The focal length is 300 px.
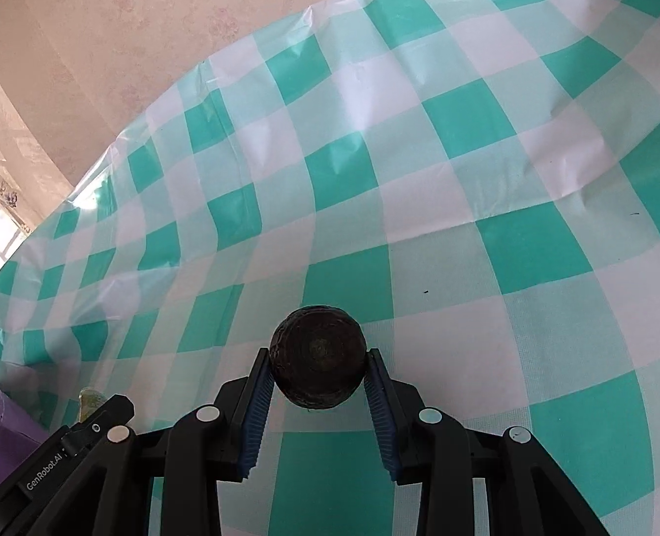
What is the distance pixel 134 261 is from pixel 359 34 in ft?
1.132

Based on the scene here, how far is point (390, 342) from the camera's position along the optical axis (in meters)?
0.143

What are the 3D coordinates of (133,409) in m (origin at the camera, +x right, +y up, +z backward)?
(-0.128, -0.091, -0.151)

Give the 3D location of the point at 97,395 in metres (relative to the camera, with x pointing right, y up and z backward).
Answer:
(-0.157, -0.085, -0.146)

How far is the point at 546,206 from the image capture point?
0.491 ft

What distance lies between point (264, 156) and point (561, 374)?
11.07 inches

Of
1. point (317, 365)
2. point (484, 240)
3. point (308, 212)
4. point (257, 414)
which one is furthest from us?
point (308, 212)

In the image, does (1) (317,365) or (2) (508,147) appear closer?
(1) (317,365)

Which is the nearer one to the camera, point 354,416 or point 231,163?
point 354,416

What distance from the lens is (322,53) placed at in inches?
8.81

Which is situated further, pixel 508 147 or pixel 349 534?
pixel 508 147

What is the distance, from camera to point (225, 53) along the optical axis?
0.247 m

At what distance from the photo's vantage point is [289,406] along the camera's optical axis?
14.2cm

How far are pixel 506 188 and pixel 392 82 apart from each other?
0.416ft

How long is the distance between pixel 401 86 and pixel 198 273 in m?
0.251

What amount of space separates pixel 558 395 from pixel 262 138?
0.969ft

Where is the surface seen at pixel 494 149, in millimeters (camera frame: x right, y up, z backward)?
(116, 84, -180)

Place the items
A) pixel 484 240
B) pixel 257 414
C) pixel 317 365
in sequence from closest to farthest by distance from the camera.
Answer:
pixel 257 414
pixel 317 365
pixel 484 240

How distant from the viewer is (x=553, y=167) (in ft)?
0.493

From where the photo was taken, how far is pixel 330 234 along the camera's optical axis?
0.222m

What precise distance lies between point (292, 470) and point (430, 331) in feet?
0.306

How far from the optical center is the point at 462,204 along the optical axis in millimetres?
180

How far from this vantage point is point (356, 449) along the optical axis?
0.114 meters
